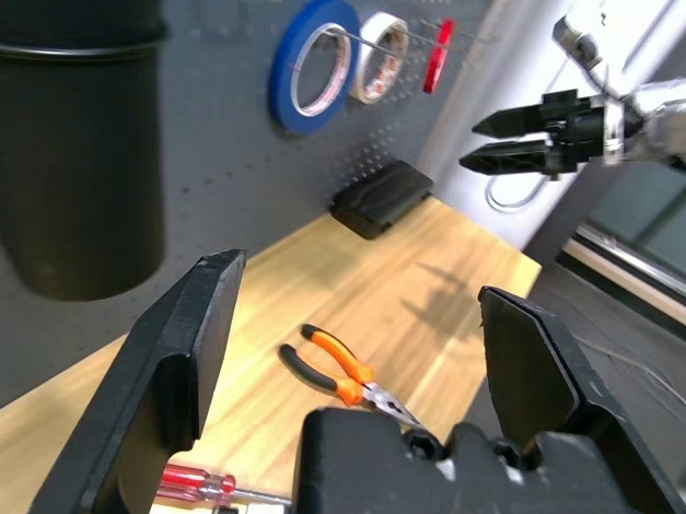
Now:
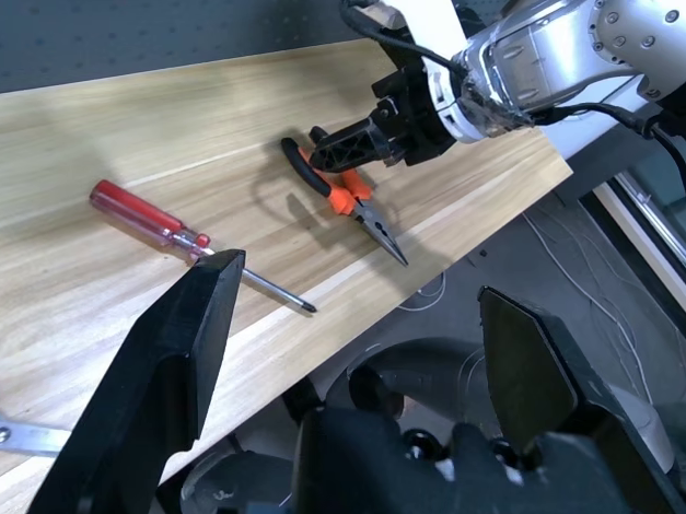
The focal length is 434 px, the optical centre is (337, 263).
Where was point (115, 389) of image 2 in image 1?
on the gripper
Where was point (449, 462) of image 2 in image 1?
on the gripper
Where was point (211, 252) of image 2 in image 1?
[241, 491]
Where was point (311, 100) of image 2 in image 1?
[290, 293]
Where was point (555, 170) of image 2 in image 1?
[525, 275]
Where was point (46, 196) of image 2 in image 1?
hidden
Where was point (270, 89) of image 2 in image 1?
[252, 297]
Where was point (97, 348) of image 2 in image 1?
out of view
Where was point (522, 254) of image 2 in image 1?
hidden
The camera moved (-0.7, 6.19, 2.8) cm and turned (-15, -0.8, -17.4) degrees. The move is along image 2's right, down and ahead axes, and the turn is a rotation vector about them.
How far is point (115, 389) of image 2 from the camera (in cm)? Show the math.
In image 1: it moves with the camera, so can't triangulate
Depth ≈ 7.1 cm
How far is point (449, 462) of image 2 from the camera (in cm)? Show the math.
In image 1: it moves with the camera, so can't triangulate
Depth ≈ 6.1 cm
